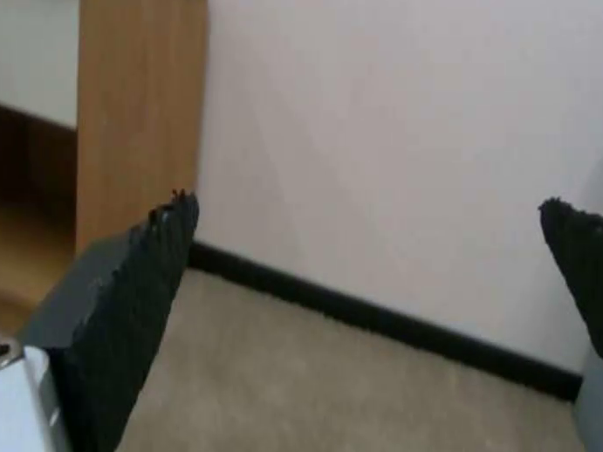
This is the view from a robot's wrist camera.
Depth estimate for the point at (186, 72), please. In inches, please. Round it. 31 in.
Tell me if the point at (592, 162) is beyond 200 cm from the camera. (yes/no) No.
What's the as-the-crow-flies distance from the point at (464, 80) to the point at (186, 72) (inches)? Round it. 20 in.
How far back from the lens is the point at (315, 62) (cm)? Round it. 82 cm.
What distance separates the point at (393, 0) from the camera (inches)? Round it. 30 in.
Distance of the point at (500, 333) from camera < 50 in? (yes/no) Yes.
